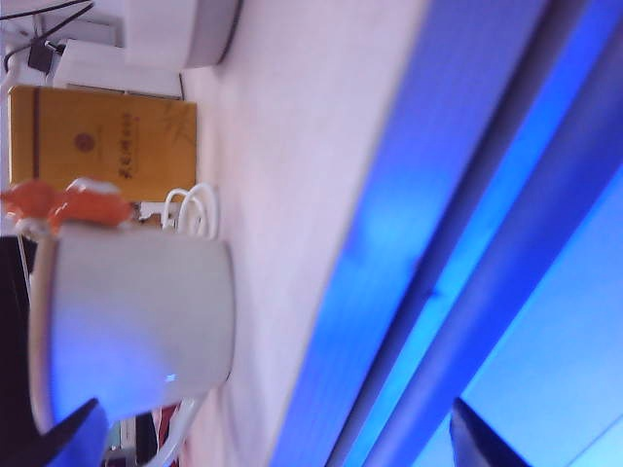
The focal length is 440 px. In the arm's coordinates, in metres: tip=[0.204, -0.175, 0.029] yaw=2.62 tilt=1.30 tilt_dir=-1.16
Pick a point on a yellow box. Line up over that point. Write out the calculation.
Yellow box: at (132, 141)
Spot straight below the gripper: (275, 404)
Error right in the image ≈ -0.281 m
Error up in the image ≈ 0.121 m
Image right, in the arm's axes = (cos(yaw), sin(yaw)) = (cos(2.62), sin(2.62)) = (-0.867, 0.498)
Image up, in the arm's axes = (-sin(yaw), cos(yaw)) = (-0.498, -0.867)
Move = error right · image right + error up · image up = -0.281 · (-0.867, 0.498) + 0.121 · (-0.498, -0.867) = (0.183, -0.245) m
Target = tip + move = (0.204, -0.175) + (0.183, -0.245) = (0.387, -0.420) m
Distance to move = √(0.183² + (-0.245)²) = 0.306 m
Lined up already (within 0.02 m)? 0.306 ≥ 0.02, so no
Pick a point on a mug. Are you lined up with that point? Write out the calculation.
Mug: at (130, 326)
Spot straight below the gripper: (275, 404)
Error right in the image ≈ -0.106 m
Error up in the image ≈ 0.001 m
Image right, in the arm's axes = (cos(yaw), sin(yaw)) = (cos(2.62), sin(2.62)) = (-0.867, 0.498)
Image up, in the arm's axes = (-sin(yaw), cos(yaw)) = (-0.498, -0.867)
Move = error right · image right + error up · image up = -0.106 · (-0.867, 0.498) + 0.001 · (-0.498, -0.867) = (0.091, -0.054) m
Target = tip + move = (0.204, -0.175) + (0.091, -0.054) = (0.295, -0.229) m
Distance to move = √(0.091² + (-0.054)²) = 0.106 m
Lined up (within 0.02 m)? 0.106 ≥ 0.02, so no
